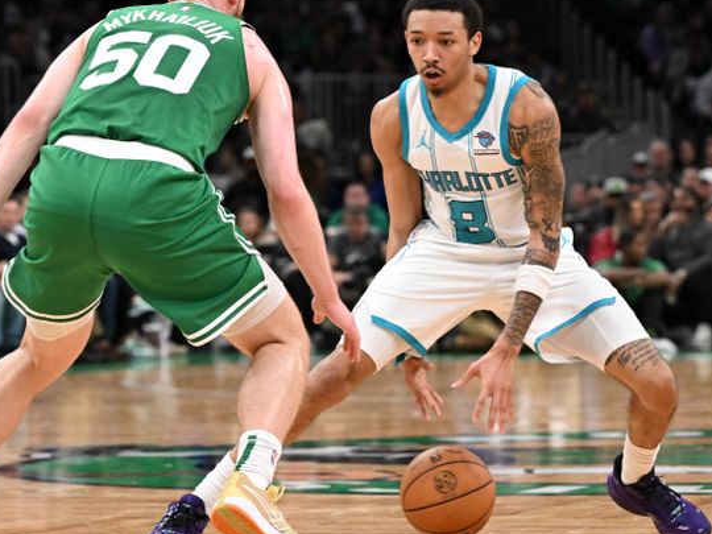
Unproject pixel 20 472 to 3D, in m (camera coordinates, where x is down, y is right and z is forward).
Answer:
(0.98, -1.59, 8.92)

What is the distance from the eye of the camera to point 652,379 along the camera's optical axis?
660cm

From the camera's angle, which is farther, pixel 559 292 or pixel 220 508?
pixel 559 292

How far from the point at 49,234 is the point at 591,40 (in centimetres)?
2117

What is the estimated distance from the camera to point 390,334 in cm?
680

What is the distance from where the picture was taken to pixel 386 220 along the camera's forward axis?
19201 millimetres

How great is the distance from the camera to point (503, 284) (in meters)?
6.92

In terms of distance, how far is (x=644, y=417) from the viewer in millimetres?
6680

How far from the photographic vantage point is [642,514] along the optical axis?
265 inches

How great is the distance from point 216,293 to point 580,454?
4.04 meters

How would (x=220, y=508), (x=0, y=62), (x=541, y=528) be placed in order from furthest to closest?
1. (x=0, y=62)
2. (x=541, y=528)
3. (x=220, y=508)

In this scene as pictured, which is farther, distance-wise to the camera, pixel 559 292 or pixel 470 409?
pixel 470 409

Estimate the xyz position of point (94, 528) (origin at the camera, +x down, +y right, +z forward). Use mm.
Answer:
(960, -962, 6912)

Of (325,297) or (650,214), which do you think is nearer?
(325,297)

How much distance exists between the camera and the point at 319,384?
6.62 metres

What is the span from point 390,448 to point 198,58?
171 inches

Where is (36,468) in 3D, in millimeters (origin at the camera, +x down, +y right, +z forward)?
(978, -1549, 9099)

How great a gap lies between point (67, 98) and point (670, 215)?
14.0m

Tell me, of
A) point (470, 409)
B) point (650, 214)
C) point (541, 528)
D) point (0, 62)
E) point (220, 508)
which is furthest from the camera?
point (0, 62)

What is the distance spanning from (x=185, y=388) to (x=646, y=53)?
12.9m

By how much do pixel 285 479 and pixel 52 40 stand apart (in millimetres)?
17390

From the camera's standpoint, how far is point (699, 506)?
7.24 m

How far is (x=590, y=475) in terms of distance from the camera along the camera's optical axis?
8.37 metres
